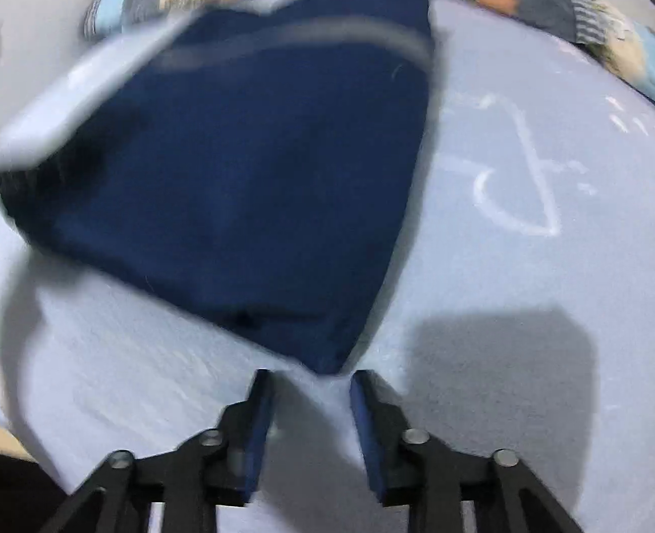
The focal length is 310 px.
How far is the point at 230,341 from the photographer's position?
126 mm

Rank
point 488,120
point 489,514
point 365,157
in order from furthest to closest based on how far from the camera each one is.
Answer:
point 488,120 → point 365,157 → point 489,514

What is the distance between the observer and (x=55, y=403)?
11.1 cm

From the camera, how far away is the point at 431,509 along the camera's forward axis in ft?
0.157

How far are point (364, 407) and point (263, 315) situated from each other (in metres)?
0.052

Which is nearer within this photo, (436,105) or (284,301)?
(284,301)

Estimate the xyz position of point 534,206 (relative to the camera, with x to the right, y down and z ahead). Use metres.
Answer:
(0.117, -0.036, 0.146)

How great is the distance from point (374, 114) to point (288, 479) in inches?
6.49

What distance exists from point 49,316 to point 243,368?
0.464 ft

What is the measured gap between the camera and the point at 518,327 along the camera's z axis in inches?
4.59

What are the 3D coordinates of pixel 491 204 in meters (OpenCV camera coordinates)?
(0.087, -0.035, 0.148)

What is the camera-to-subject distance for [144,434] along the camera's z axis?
0.106m

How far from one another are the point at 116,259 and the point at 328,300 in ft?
0.354

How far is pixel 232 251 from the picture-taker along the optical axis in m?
0.123

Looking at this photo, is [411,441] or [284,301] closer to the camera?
[411,441]

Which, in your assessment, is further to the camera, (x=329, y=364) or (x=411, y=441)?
(x=329, y=364)

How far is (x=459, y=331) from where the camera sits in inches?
4.69

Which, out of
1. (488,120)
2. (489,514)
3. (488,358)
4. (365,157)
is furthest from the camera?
(488,120)

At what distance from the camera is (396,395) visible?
0.360ft

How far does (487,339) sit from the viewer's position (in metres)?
0.116

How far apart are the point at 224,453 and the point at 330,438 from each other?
0.052m

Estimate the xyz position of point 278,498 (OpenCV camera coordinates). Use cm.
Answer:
(-1.8, 9.0, 9.5)

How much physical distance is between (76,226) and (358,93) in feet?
0.560
